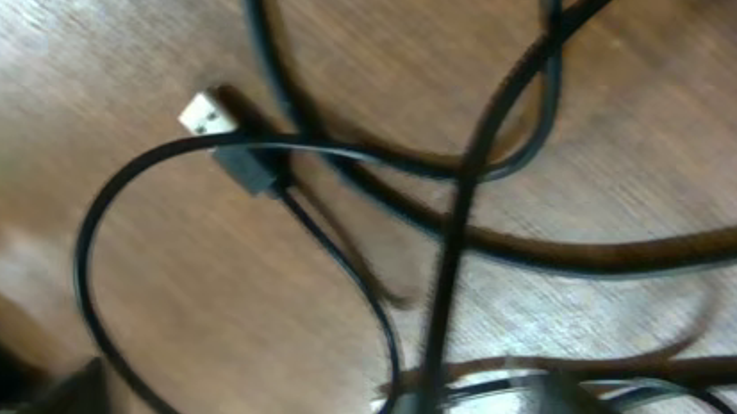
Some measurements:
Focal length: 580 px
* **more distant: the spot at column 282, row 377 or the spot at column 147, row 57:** The spot at column 282, row 377
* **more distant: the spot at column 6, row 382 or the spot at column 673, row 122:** The spot at column 6, row 382
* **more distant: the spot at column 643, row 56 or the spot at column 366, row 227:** The spot at column 366, row 227
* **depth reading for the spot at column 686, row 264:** 0.128 m
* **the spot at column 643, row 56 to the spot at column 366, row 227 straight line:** 0.074 m
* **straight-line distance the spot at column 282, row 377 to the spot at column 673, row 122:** 0.138 m
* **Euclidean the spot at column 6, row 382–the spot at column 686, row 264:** 0.269 m
